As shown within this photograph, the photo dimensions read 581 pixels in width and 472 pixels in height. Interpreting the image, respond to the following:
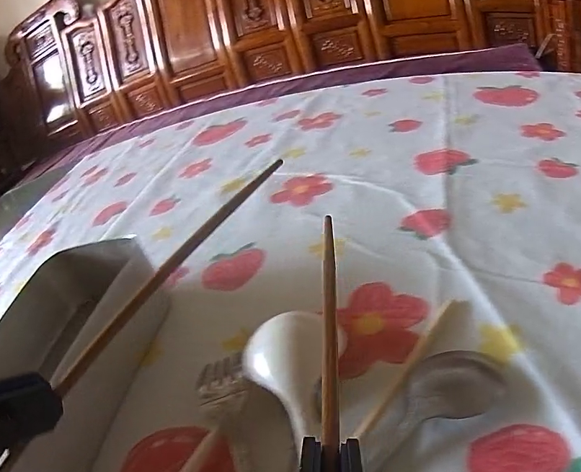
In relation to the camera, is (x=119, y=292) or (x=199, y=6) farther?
(x=199, y=6)

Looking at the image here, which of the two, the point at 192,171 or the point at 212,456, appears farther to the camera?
the point at 192,171

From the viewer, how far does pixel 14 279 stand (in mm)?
486

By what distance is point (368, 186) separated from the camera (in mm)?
367

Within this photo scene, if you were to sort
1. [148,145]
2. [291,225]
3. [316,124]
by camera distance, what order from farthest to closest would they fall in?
[148,145] → [316,124] → [291,225]

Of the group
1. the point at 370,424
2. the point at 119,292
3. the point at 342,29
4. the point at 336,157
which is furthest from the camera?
the point at 342,29

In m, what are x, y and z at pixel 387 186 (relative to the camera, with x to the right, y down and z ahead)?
(0.078, -0.042, 0.358)

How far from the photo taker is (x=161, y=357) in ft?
0.901

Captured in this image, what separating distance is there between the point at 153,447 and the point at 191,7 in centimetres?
142.2

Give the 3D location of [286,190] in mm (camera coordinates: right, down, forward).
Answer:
(-4, -42, 404)

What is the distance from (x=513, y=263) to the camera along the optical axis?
0.246m

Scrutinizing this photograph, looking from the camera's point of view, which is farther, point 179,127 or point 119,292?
point 179,127

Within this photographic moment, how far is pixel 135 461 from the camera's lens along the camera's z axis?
211 mm

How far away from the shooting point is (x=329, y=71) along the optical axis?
117.2 centimetres

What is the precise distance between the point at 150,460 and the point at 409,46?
1.205m

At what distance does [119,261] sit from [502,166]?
31.5 centimetres

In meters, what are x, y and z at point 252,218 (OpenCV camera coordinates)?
(-0.032, -0.015, 0.381)

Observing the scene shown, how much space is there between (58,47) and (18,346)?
1.693 metres

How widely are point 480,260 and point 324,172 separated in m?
0.189

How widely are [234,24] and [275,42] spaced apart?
6.00 inches

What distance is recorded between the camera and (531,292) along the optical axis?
0.732ft

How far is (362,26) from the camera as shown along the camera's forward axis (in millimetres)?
1158

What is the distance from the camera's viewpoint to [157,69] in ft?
4.716
